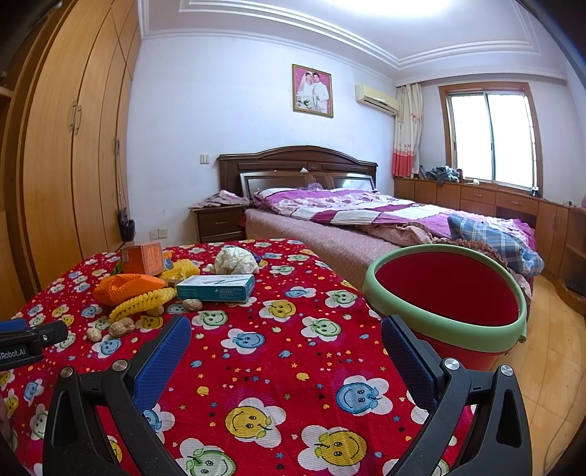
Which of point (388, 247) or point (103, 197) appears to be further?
point (103, 197)

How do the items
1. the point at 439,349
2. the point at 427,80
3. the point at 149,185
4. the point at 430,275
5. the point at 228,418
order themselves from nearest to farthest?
the point at 228,418 < the point at 439,349 < the point at 430,275 < the point at 149,185 < the point at 427,80

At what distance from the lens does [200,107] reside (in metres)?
1.76

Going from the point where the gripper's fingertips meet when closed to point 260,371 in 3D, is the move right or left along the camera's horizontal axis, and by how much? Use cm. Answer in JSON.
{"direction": "left", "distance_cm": 2.2}

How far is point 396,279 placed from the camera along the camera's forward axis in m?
0.34

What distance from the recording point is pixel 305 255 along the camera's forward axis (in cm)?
40.6

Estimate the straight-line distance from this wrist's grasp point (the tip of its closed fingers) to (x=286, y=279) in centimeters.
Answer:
18.9

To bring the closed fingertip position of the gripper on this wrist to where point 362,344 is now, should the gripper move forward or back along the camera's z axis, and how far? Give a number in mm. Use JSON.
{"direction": "forward", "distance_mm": 46}

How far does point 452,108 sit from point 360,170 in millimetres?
1958

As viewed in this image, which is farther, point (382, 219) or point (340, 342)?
point (382, 219)

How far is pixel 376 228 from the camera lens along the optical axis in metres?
0.97

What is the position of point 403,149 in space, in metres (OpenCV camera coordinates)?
(1.779, -1.552, 2.909)

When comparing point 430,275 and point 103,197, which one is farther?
point 103,197

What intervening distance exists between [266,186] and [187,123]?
3.345ft

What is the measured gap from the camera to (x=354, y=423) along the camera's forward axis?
104 mm

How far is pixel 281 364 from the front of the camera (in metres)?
0.16

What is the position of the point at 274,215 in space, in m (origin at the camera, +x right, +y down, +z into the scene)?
(-0.101, -0.253, 1.628)

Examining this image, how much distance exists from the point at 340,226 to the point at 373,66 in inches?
118.49

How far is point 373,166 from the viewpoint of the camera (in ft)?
9.34

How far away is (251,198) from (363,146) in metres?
1.81

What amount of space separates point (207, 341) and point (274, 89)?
2.61 m

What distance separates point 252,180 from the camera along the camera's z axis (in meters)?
2.08

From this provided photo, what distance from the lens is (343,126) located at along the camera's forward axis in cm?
252.2

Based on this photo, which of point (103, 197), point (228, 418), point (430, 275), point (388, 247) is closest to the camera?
point (228, 418)

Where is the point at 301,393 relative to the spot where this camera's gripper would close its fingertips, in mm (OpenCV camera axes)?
(8, 60, 2)

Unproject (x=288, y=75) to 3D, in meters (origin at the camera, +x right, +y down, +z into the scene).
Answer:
(0.008, -2.016, 2.035)

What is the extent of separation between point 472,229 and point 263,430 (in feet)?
2.41
